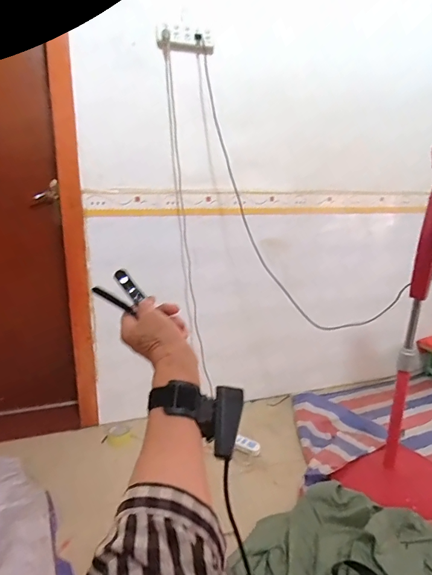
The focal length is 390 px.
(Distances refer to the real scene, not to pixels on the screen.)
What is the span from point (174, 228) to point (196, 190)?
19.4 cm

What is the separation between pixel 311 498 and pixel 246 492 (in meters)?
0.284

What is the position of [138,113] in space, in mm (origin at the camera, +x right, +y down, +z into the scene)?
(-320, -721, 1603)

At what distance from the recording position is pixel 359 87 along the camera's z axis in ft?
7.349

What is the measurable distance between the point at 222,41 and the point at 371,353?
6.364 ft

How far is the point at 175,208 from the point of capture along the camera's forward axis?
66.23 inches

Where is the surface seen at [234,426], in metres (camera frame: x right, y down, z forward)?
(0.019, 0.143, 0.401)

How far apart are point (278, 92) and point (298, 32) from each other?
0.312 meters

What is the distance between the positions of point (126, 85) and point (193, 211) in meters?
0.558

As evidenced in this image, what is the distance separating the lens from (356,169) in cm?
243.7

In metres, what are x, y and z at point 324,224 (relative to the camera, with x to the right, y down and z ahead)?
(0.677, -0.394, 2.427)

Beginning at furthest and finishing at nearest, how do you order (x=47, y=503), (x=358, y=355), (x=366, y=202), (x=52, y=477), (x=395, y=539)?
(x=358, y=355) > (x=366, y=202) > (x=52, y=477) > (x=47, y=503) > (x=395, y=539)

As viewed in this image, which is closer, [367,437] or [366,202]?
[367,437]

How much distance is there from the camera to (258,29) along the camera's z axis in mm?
2180

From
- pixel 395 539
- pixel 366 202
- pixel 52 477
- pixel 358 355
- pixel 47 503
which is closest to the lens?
pixel 395 539

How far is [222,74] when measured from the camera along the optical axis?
2231mm

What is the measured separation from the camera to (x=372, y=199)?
2.026m

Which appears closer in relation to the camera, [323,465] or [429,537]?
[429,537]

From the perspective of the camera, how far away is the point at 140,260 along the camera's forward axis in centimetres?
172.6

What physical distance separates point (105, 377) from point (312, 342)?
128.9 centimetres

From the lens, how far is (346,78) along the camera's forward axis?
223.0cm

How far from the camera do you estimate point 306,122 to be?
235.3 cm
